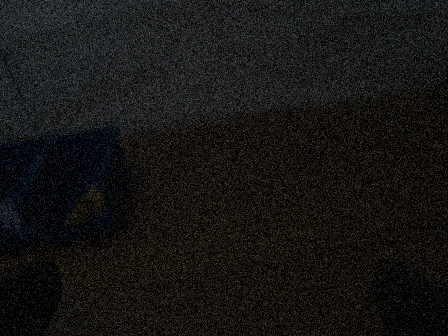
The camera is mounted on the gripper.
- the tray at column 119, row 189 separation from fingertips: 36.4 cm
